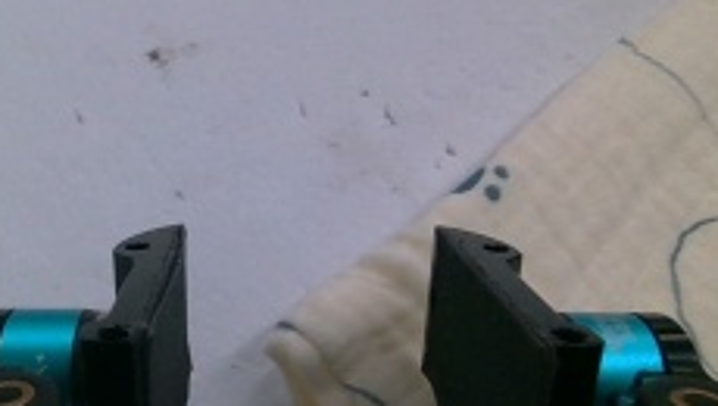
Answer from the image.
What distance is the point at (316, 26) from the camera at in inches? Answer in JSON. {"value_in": 7.3}
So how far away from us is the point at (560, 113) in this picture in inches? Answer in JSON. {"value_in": 6.8}
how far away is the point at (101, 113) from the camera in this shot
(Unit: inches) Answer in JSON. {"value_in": 6.0}
